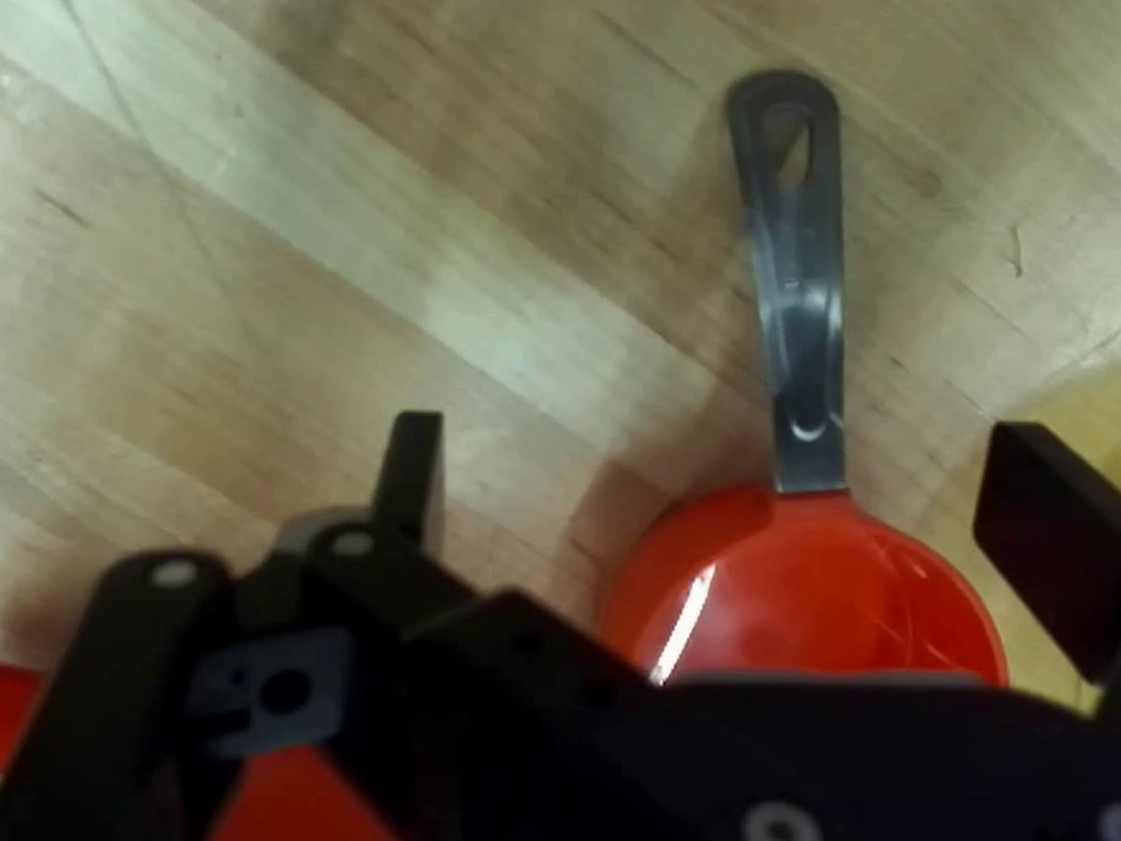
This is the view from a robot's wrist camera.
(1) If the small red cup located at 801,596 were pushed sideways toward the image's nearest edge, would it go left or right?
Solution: right
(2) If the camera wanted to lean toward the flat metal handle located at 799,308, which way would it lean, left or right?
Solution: right
